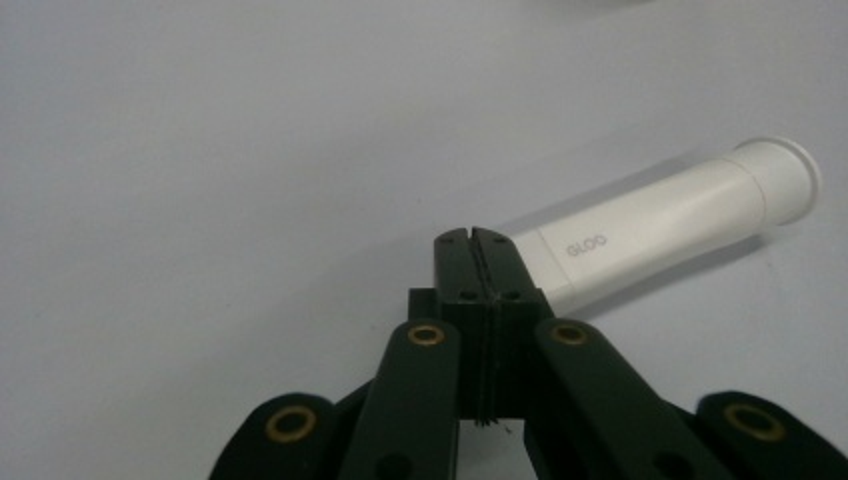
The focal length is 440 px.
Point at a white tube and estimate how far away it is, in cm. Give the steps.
Pixel: (749, 191)
Edges: (656, 182), (687, 258)
Apparent span = √((687 − 656)² + (258 − 182)²) = 82 px
Real span ≈ 2.2 cm
Depth = focal length × real span ÷ apparent span = 440 × 2.2 ÷ 82 = 11.8 cm
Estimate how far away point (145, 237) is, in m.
0.125
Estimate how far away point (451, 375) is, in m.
0.062
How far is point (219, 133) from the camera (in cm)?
14.5
